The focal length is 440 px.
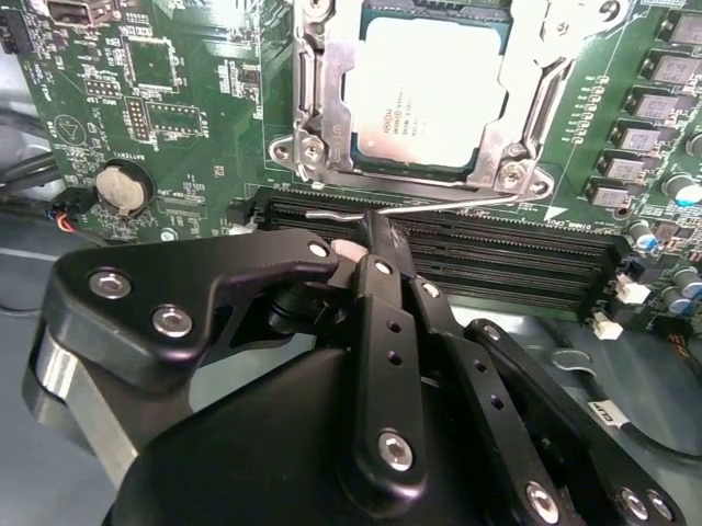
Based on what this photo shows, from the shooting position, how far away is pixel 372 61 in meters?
0.132

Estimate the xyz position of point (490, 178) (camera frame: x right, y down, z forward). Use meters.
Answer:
(0.049, -0.029, 0.151)

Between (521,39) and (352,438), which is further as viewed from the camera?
(521,39)

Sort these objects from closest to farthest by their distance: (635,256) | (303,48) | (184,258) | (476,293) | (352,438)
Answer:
(352,438) < (184,258) < (303,48) < (635,256) < (476,293)

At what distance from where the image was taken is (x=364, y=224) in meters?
0.142

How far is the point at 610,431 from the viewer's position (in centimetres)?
15.8

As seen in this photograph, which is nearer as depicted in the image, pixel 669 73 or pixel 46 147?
pixel 669 73

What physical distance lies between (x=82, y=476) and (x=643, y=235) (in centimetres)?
20.1

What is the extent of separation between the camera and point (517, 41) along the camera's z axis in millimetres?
124

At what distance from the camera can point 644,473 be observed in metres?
0.085

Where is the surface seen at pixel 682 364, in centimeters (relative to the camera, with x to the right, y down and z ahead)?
(14.0, 4.4, 18.0)

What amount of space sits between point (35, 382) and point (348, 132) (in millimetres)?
111

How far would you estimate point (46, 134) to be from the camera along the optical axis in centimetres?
17.2

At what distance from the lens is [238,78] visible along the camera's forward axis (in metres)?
0.148

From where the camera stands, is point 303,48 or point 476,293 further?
point 476,293

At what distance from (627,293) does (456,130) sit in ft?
0.289

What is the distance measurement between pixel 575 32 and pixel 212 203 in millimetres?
142

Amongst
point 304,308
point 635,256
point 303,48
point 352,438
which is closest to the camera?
point 352,438

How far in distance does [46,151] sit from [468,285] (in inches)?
7.77

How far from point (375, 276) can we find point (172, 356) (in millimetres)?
59

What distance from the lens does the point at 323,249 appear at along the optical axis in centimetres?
11.3

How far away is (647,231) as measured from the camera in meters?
0.156

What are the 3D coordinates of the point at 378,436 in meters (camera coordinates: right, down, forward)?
(0.004, 0.026, 0.063)
